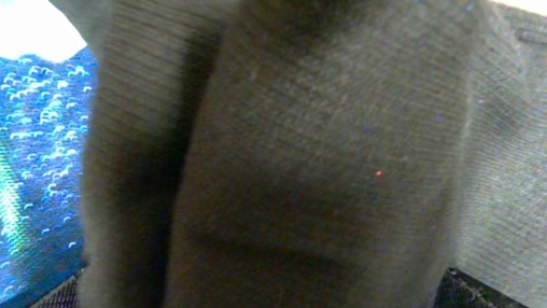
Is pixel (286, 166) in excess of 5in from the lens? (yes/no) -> No
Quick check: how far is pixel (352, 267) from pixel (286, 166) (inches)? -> Around 1.2in.
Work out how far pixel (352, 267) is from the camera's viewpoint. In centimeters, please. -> 8.6cm or so.
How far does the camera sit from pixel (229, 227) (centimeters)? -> Roughly 8.1cm.
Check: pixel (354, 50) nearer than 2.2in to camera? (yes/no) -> No
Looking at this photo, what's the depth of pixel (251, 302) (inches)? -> It's about 3.2in away.
